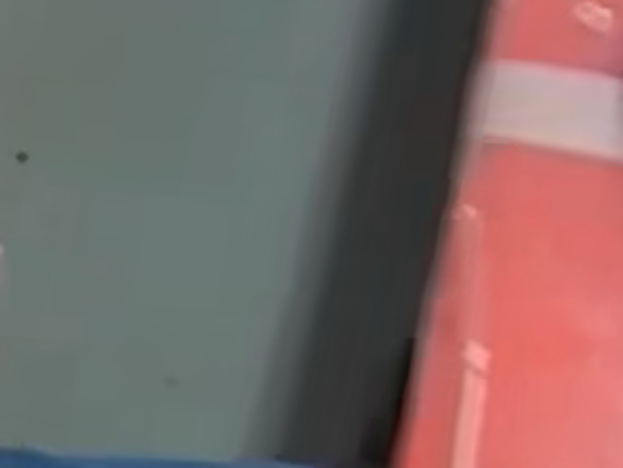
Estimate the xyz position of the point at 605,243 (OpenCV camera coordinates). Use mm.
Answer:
(56, 2, 298)

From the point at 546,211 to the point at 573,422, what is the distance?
1.81 inches

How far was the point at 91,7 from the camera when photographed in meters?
1.936

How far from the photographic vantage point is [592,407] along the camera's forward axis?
27.9cm

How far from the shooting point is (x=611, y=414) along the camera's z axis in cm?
27.7

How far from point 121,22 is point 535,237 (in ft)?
5.403

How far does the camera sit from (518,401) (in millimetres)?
283

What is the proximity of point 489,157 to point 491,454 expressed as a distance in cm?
6.5

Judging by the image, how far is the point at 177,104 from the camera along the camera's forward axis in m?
1.827

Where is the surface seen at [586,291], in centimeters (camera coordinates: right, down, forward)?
(5.2, 1.1, 29.3)

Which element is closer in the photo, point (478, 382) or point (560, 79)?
point (478, 382)

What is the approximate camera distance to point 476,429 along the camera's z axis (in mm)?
283

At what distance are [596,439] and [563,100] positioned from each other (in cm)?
7.8

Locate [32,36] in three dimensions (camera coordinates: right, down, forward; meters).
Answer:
(-0.333, -0.235, 1.942)

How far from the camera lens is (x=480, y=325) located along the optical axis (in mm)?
292

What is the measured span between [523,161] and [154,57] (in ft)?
5.180

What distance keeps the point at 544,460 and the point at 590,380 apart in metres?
0.018

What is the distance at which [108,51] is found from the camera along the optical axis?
6.152ft

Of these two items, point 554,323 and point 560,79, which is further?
point 560,79

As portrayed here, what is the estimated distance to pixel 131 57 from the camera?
1881mm
